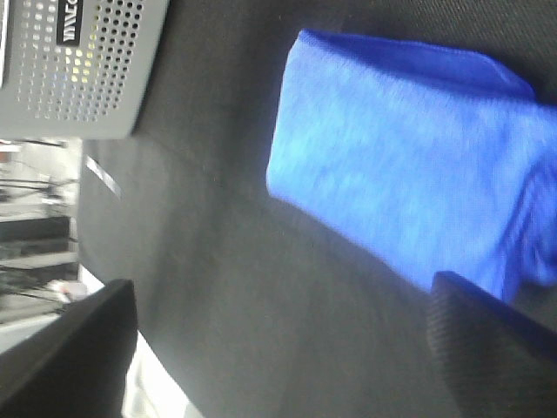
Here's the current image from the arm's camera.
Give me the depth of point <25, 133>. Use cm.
Roughly 50.6 centimetres from the viewpoint.

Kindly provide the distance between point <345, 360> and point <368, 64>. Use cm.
Estimated: 20.6 centimetres.

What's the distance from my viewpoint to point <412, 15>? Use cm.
It's roughly 25.2 centimetres from the lens.

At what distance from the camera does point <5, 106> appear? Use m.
The camera is 0.471 metres from point <5, 106>.

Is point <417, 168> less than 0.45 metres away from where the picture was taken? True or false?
true

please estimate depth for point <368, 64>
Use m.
0.235 metres, roughly.

